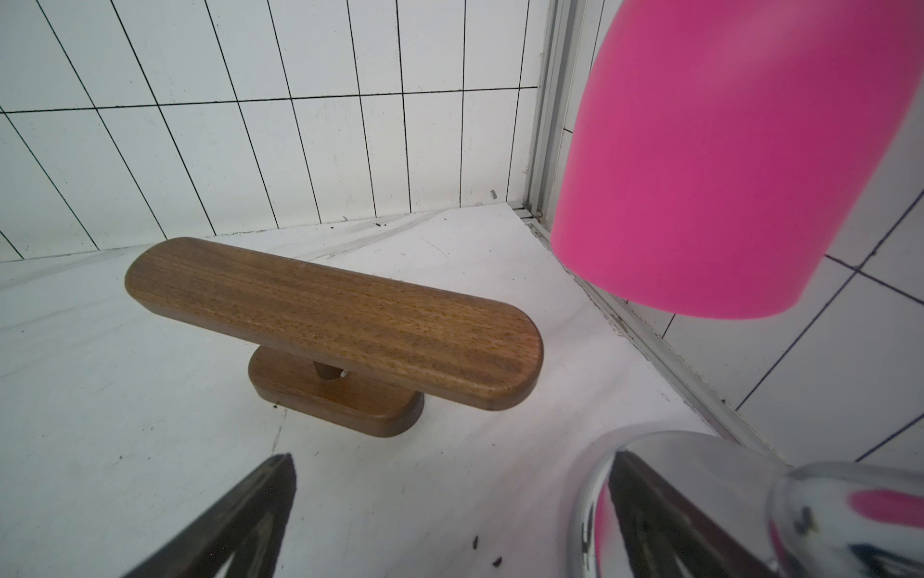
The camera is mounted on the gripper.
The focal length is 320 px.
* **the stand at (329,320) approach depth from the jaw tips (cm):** 8
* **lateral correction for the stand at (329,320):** left
